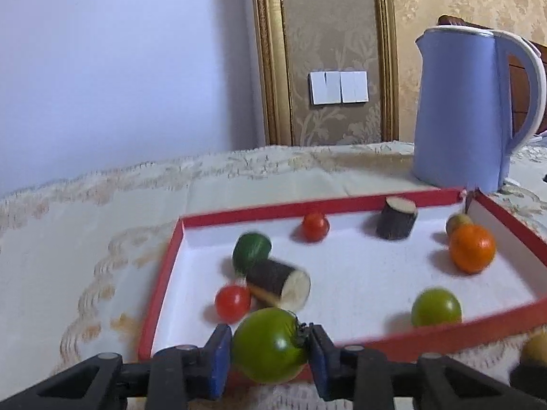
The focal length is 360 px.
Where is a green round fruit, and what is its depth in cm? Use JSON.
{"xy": [268, 352], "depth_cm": 13.4}
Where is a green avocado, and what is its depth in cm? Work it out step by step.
Location: (252, 246)
Opposite edges: (232, 263), (266, 237)
Apparent size = √((266 - 232)² + (263 - 237)²) = 43 px
True size ≈ 3.6 cm
Depth = focal length · true size / apparent size = 360 · 3.6 / 43 = 30.1 cm
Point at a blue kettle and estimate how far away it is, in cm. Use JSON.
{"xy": [465, 141], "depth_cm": 41.8}
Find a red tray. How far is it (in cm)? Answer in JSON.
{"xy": [366, 280], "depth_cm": 28.5}
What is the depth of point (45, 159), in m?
0.838
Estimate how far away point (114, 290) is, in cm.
29.9
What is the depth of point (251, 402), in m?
0.193
